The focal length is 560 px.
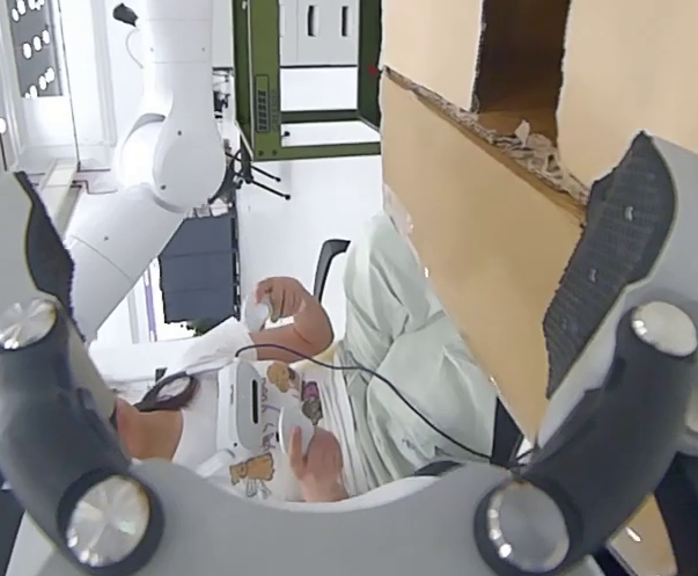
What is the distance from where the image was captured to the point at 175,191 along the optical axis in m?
0.61

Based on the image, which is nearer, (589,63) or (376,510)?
(376,510)

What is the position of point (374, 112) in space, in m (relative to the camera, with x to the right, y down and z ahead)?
(0.051, -0.407, 1.264)

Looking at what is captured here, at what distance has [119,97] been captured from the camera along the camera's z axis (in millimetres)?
6164

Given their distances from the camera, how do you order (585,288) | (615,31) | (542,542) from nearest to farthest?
(542,542)
(585,288)
(615,31)

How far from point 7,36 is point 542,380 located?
749.1cm

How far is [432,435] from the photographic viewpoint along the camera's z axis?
3.185 feet

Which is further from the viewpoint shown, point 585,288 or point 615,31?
point 615,31

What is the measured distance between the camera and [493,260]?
0.28 metres

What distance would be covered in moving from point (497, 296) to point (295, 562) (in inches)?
9.56

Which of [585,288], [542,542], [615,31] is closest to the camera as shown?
[542,542]

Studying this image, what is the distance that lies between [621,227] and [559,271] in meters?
0.15

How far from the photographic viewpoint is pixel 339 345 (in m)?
1.08

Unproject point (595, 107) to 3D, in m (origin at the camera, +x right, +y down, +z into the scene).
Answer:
(0.094, -0.067, 0.201)

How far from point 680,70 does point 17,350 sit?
0.598ft

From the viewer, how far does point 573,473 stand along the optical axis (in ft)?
0.22

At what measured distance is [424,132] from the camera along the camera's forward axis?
337 mm

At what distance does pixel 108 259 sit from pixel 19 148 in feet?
23.56

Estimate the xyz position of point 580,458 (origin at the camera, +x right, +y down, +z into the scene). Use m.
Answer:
(0.026, 0.019, 0.069)

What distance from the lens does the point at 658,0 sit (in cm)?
15.7

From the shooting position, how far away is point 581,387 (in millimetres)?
84

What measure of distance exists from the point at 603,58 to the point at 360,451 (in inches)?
35.75
